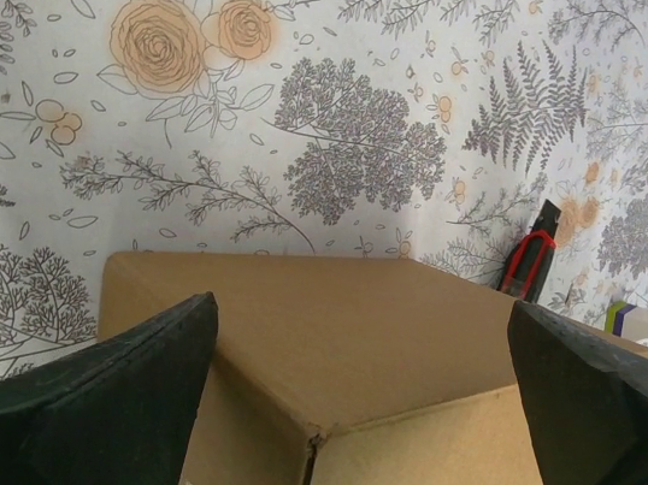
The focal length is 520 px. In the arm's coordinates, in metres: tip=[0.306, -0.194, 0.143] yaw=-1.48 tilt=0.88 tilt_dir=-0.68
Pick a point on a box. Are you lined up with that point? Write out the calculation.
Box: pixel (361, 436)
Spot straight below the gripper: (189, 229)
Offset right in the picture ≈ -0.015 m (as if seen from straight overhead; perspective puts the point's pixel right of the landing spot)
Offset up in the picture ≈ -0.024 m
Picture right, in the arm's axes = (cos(yaw), sin(yaw)) = (cos(-1.48), sin(-1.48)) = (0.091, -0.996)
Picture up, in the arm's axes = (-sin(yaw), cos(yaw)) = (0.996, 0.091)
Move = offset right × picture right + offset up × picture up = -0.015 × (0.091, -0.996) + (-0.024) × (0.996, 0.091) = (-0.025, 0.013) m
New position = tip + move = (0.306, -0.194) + (-0.025, 0.013) = (0.281, -0.181) m
Length of the move = √((-0.025)² + 0.013²) = 0.028 m
Lined up (within 0.02 m)? 0.028 ≥ 0.02, so no
